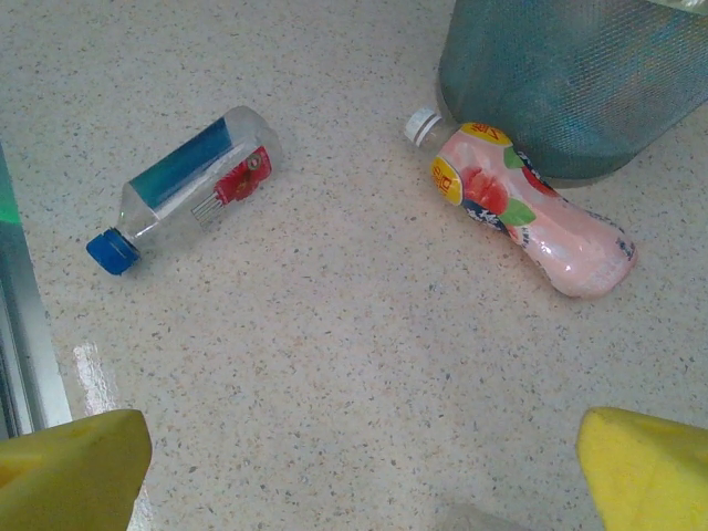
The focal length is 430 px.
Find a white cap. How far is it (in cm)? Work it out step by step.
Location: (424, 118)
Edge pixels: (408, 139), (433, 109)
Span in pixels = √((433 - 408)² + (139 - 109)²) = 39 px
Physical span ≈ 3.1 cm
Distance = focal length · physical span / span in pixels = 430 · 3.1 / 39 = 34.2 cm
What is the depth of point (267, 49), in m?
0.436
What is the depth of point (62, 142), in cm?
37.5
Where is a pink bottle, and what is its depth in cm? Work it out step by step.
Location: (581, 249)
Edge pixels: (412, 115), (617, 282)
Span in pixels = √((617 - 412)² + (282 - 115)²) = 264 px
Physical span ≈ 20.4 cm
Distance = focal length · physical span / span in pixels = 430 · 20.4 / 264 = 33.2 cm
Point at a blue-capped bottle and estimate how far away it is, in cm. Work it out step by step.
Location: (215, 170)
Edge pixels: (92, 256), (271, 130)
Span in pixels = √((271 - 92)² + (256 - 130)²) = 219 px
Physical span ≈ 15.9 cm
Distance = focal length · physical span / span in pixels = 430 · 15.9 / 219 = 31.2 cm
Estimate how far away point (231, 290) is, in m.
0.339
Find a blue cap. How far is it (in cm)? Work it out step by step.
Location: (108, 248)
Edge pixels: (97, 235), (128, 267)
Span in pixels = √((128 - 97)² + (267 - 235)²) = 45 px
Physical span ≈ 3.0 cm
Distance = focal length · physical span / span in pixels = 430 · 3.0 / 45 = 28.7 cm
